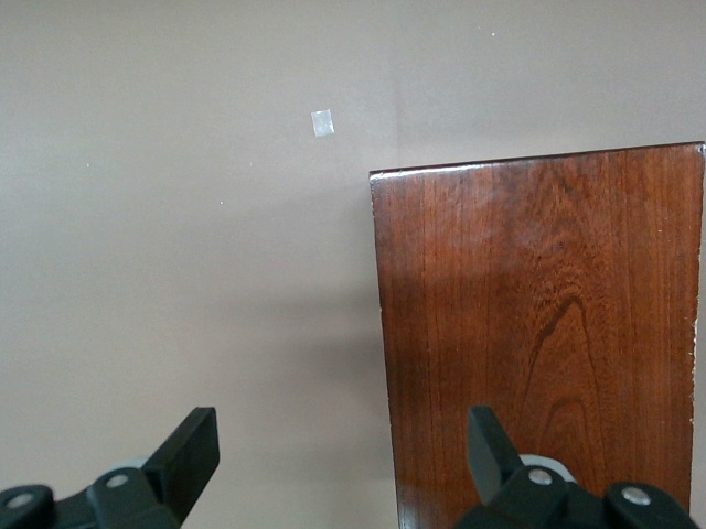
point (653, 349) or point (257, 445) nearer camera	point (653, 349)
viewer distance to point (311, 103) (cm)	52.9
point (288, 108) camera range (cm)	53.1
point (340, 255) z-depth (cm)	56.0
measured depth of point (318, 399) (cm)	59.5
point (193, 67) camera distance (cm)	52.8
